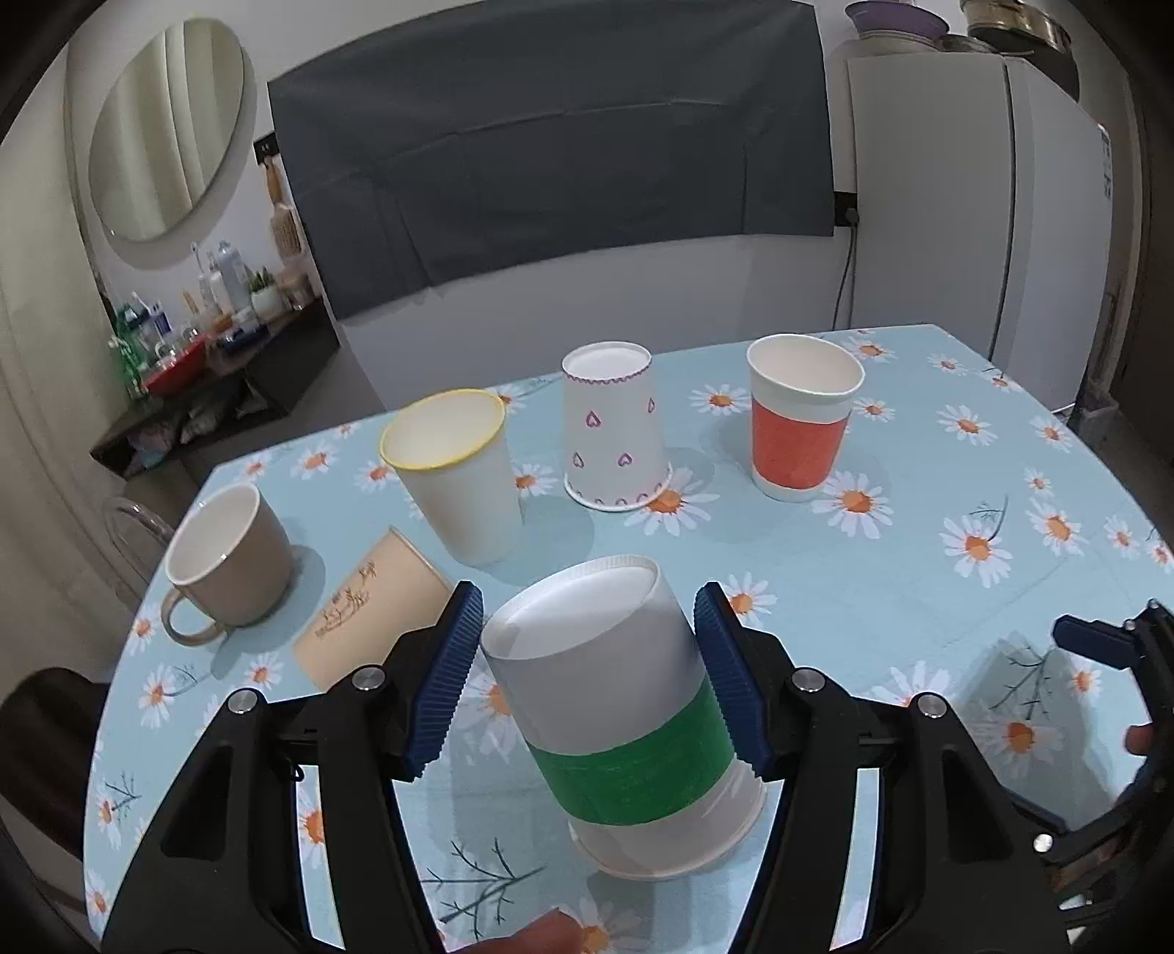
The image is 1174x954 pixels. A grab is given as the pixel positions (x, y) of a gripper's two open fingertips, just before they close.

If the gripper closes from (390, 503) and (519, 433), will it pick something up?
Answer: Yes

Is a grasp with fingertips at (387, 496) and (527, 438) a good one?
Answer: Yes

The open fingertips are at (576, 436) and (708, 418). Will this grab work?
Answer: No

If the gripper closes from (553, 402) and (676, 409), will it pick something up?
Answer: Yes

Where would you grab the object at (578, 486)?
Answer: [[550, 416], [674, 400]]

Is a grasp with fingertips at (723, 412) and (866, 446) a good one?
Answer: Yes

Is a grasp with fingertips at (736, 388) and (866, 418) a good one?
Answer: Yes

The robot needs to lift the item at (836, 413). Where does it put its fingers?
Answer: [[732, 391], [868, 417]]

